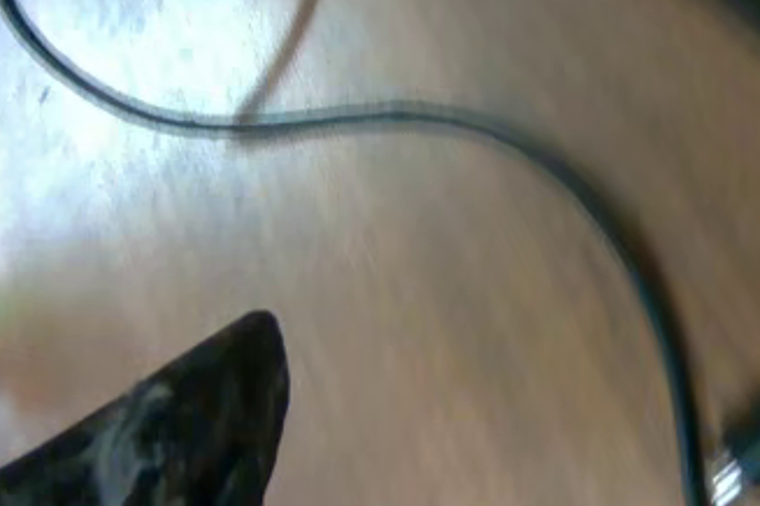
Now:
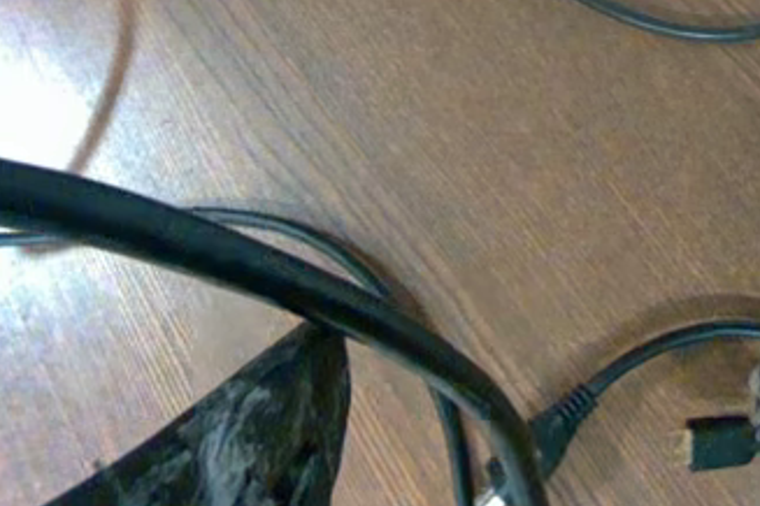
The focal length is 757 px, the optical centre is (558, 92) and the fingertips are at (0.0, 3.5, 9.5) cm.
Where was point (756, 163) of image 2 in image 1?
out of view
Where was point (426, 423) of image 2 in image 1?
[648, 372]
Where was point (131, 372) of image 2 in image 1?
[334, 273]
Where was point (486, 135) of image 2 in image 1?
[732, 46]
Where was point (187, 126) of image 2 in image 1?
[392, 17]
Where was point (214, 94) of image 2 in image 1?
out of view
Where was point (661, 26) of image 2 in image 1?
out of view
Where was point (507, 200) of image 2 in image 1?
[757, 126]
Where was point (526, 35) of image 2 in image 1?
out of view
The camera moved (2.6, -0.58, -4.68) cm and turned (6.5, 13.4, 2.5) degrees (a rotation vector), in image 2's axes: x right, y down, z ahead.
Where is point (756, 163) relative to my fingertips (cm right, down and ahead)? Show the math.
Match in image 1: out of view, so can't triangulate
Estimated depth ~ 28.3 cm
Right of the camera = (x - centre x) * depth / focal length = (756 - 558) * 28.3 / 757 = 7.4 cm
Down from the camera = (y - centre y) * depth / focal length = (163 - 92) * 28.3 / 757 = 2.7 cm
Offset = (right, down, depth) - fingertips = (7.4, 2.7, 28.3) - (0.0, 3.5, 9.5) = (7.4, -0.8, 18.8) cm
Between the fingers? no
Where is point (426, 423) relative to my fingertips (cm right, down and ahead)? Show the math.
Match in image 1: (648, 372)
Lens distortion: small
With the camera's turn undone = (648, 372) rotated by (-6.5, -13.4, -2.5) degrees = (485, 473)
Disparity in x = 485 - 426 = 59 px
Pixels from centre = 485 - 558 = -73 px
Depth = (focal length * move right - pixels from centre * move ahead) / disparity = (757 * 2.6 - (-73) * (-4.68)) / 59 = (1968.2 - 341.64) / 59 = 1626.56 / 59 = 27.6 cm
Right of the camera = (x - centre x) * depth / focal length = (426 - 558) * 27.6 / 757 = -4.8 cm
Down from the camera = (y - centre y) * depth / focal length = (423 - 92) * 27.6 / 757 = 12.1 cm
Offset = (right, down, depth) - fingertips = (-4.8, 12.1, 27.6) - (0.0, 3.5, 9.5) = (-4.8, 8.6, 18.1) cm
Between the fingers? no
